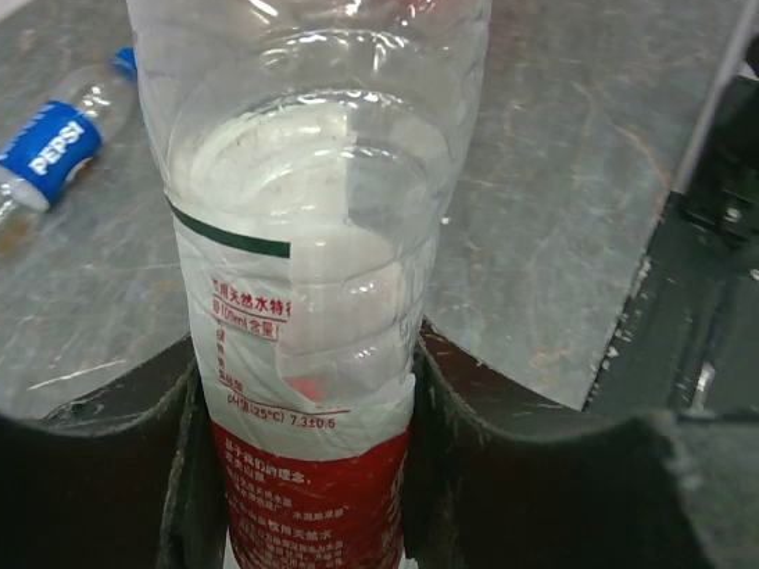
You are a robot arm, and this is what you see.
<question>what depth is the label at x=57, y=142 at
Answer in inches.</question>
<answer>17.4 inches</answer>
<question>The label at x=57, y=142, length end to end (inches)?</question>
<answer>2.8 inches</answer>
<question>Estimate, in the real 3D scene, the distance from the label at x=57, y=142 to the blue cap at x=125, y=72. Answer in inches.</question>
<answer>4.3 inches</answer>
